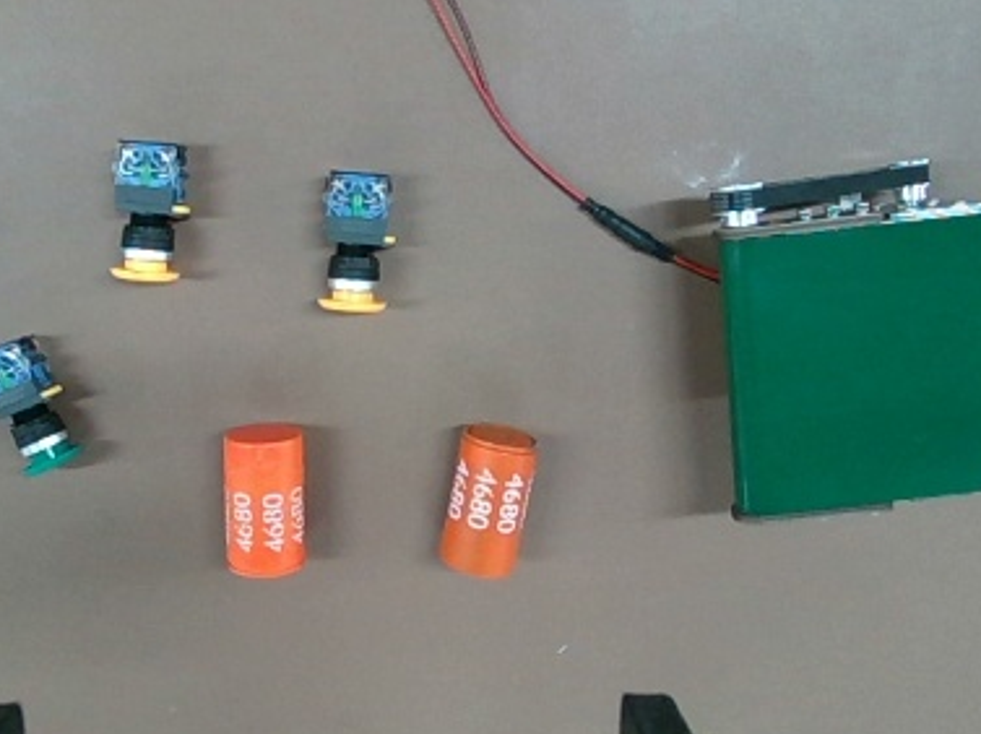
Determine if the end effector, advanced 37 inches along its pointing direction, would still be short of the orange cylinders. no
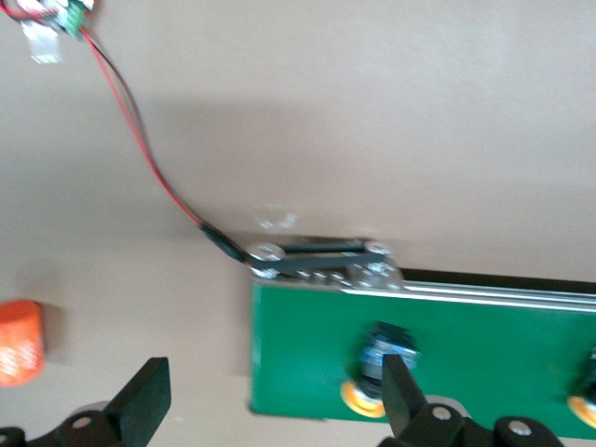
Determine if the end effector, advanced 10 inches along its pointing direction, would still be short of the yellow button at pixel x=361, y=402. no
